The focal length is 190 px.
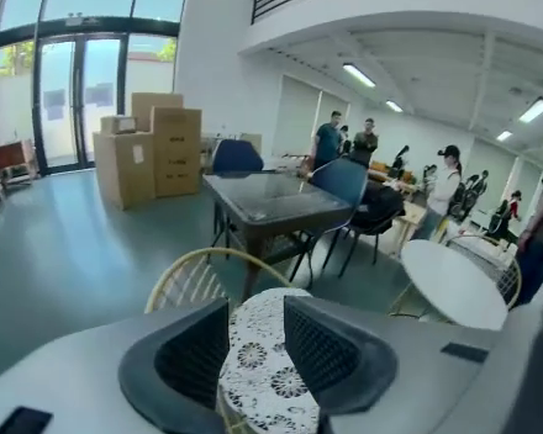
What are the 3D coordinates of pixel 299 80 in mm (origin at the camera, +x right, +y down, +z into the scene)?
(778, -3503, 4147)

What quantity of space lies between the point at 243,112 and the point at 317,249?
134.52 inches

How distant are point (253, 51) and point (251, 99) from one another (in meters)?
1.014

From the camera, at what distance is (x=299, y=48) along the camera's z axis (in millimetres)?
3042

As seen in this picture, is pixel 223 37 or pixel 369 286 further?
pixel 223 37

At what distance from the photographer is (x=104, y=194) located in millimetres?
1797

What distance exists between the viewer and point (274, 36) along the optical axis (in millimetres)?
2294

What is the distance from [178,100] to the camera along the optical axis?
2193mm

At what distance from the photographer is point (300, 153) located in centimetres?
539.1

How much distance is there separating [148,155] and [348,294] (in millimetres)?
2349

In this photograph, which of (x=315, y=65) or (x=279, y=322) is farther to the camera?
(x=315, y=65)

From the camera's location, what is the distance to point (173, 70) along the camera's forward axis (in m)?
2.643

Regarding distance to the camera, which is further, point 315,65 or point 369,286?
point 315,65

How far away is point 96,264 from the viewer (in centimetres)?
103.3

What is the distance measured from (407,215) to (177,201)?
2.532 metres

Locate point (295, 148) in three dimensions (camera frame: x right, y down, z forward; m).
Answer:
(0.716, -1.976, 5.197)

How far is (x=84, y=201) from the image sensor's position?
5.417 feet

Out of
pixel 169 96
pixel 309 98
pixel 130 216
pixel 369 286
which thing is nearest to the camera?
pixel 369 286

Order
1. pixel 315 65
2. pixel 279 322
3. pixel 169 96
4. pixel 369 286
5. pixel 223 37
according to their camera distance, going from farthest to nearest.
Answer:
pixel 315 65 > pixel 223 37 > pixel 169 96 > pixel 369 286 > pixel 279 322

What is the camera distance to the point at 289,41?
237.3 cm

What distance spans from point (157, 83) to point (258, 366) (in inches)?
164.59

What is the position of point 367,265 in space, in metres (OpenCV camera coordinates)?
(0.894, 0.456, 1.642)

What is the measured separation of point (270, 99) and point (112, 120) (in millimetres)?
3541
